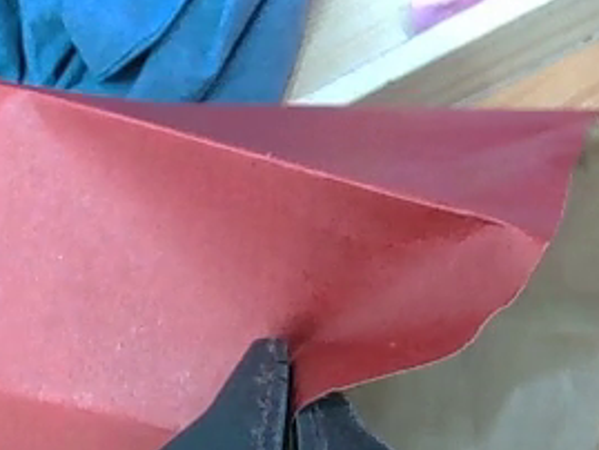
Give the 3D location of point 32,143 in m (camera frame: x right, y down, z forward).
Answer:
(-0.049, -0.015, 0.161)

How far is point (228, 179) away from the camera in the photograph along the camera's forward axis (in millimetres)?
152

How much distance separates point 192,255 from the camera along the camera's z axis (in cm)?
15.2

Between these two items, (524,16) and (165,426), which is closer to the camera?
(165,426)

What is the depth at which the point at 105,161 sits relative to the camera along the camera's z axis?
0.516 feet

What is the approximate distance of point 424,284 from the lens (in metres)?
0.142

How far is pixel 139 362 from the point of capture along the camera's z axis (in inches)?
6.03

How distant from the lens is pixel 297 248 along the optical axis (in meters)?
0.148

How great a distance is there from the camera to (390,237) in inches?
5.65

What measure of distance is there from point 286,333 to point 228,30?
0.300 m

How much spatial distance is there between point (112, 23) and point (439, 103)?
164 mm

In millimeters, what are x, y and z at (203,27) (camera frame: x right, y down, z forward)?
(-47, -96, 428)

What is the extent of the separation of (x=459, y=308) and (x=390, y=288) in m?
0.012

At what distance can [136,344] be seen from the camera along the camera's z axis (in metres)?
0.154

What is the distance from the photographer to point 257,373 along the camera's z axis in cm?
12.7

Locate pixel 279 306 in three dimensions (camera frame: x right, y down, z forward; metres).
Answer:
(-0.003, 0.014, 0.149)

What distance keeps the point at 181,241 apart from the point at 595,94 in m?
0.317

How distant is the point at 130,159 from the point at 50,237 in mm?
21
